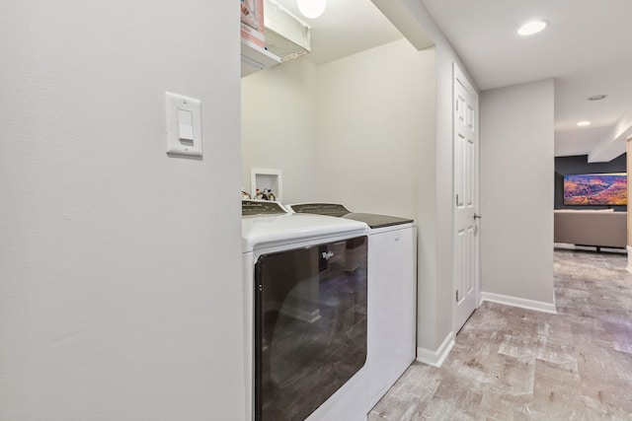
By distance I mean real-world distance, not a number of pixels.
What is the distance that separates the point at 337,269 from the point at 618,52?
8.89 feet

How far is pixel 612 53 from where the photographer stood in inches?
88.1

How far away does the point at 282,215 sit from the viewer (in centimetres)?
161

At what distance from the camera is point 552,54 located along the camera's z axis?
7.43 feet

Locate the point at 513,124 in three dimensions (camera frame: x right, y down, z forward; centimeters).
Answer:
(188, -81, 292)

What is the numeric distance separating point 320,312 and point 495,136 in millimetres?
2804

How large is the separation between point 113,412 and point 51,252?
32cm

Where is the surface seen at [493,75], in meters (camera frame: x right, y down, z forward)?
(1.54, -1.17, 2.67)

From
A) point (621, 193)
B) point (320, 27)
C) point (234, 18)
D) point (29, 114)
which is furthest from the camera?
point (621, 193)

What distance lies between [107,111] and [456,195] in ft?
7.38

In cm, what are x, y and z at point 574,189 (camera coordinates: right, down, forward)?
(707, -57, 842)

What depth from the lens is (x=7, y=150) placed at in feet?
1.45

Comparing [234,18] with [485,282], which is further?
[485,282]

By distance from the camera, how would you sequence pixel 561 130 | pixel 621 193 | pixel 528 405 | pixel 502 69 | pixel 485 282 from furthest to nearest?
pixel 621 193
pixel 561 130
pixel 485 282
pixel 502 69
pixel 528 405

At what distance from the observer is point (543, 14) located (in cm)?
176

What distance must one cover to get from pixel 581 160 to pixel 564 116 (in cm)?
574

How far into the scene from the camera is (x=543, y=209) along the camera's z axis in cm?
282

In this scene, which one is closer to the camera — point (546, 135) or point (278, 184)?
point (278, 184)

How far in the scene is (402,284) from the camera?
178 centimetres

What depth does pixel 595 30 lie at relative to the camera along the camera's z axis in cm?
191

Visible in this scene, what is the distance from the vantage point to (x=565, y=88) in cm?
298

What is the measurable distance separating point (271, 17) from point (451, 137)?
1.41 metres

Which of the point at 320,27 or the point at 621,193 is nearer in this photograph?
the point at 320,27
